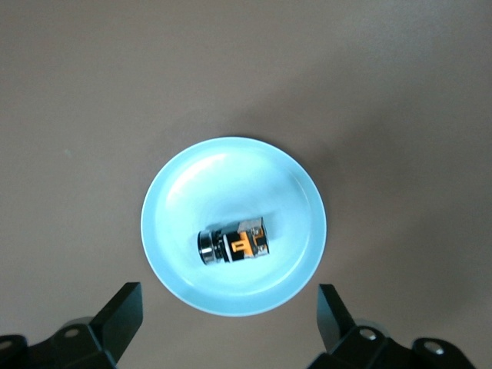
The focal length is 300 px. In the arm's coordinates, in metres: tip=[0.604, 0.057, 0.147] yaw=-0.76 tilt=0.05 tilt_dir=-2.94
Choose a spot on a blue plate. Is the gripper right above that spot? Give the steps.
Blue plate: pixel (223, 181)
Going straight down, the gripper lands at: (241, 238)
Offset right in the image ≈ -0.019 m
Offset up in the image ≈ 0.051 m
Image right, in the arm's axes = (cos(yaw), sin(yaw)) = (cos(-0.76), sin(-0.76)) = (0.725, -0.689)
Image up, in the arm's axes = (-sin(yaw), cos(yaw)) = (0.689, 0.725)
Move = offset right × image right + offset up × image up = -0.019 × (0.725, -0.689) + 0.051 × (0.689, 0.725) = (0.021, 0.050) m
New position = tip + move = (0.604, 0.057) + (0.021, 0.050) = (0.625, 0.107) m
Distance to move = √(0.021² + 0.050²) = 0.054 m
Lined up (within 0.02 m)? 0.054 ≥ 0.02, so no
